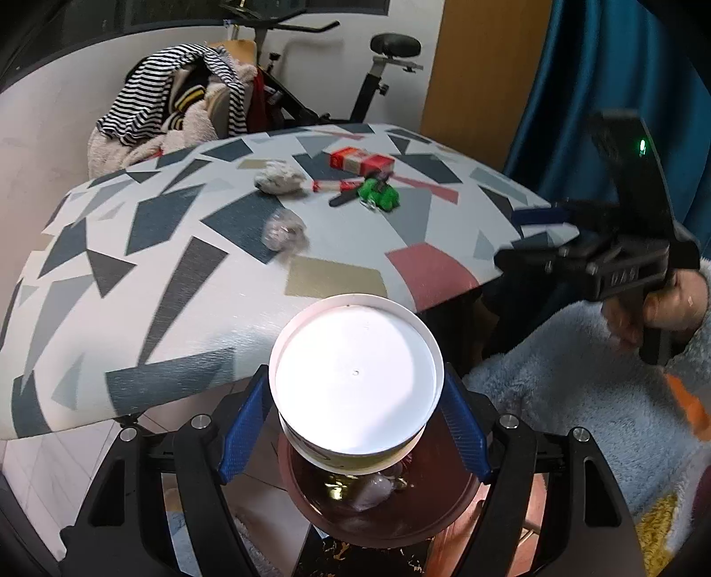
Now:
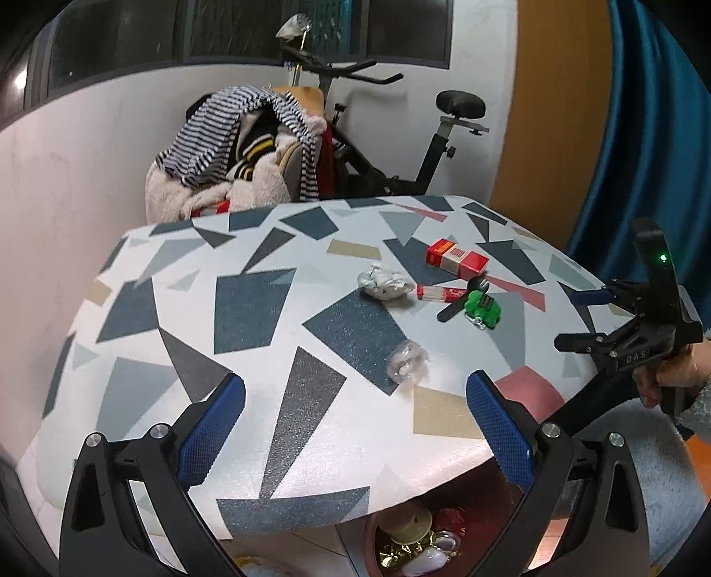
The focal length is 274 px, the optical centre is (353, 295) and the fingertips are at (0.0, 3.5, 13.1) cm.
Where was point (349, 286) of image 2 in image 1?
[250, 188]
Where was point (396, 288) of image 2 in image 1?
[285, 178]
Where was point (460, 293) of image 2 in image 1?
[357, 184]
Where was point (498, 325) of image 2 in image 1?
[397, 209]
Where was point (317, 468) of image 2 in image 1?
[189, 331]
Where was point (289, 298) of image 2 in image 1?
[193, 204]
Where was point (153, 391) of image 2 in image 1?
[75, 296]
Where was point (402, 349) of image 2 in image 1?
[272, 217]
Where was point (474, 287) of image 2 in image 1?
[371, 178]
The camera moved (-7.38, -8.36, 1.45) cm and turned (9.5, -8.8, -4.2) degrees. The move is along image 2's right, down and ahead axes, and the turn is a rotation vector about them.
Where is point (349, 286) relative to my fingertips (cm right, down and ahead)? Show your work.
Same point in image 1: (250, 188)
Lens distortion: too large to triangulate
Estimated depth ~ 36.2 cm
Right of the camera = (x - centre x) * depth / focal length = (349 - 353) * 36.2 / 274 = -0.5 cm
Down from the camera = (y - centre y) * depth / focal length = (286 - 295) * 36.2 / 274 = -1.2 cm
Offset = (right, down, depth) - fingertips = (-0.5, -1.2, 36.2) - (0.0, 3.5, 13.1) = (-0.5, -4.7, 23.1) cm
Between the fingers? no
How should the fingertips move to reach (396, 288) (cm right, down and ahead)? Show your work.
Same point in image 1: (285, 178)
Lens distortion: too large to triangulate
Estimated depth ~ 31.3 cm
Right of the camera = (x - centre x) * depth / focal length = (396 - 353) * 31.3 / 274 = 4.9 cm
Down from the camera = (y - centre y) * depth / focal length = (288 - 295) * 31.3 / 274 = -0.8 cm
Offset = (right, down, depth) - fingertips = (4.9, -0.8, 31.3) - (0.0, 3.5, 13.1) = (4.9, -4.3, 18.2) cm
Between the fingers? no
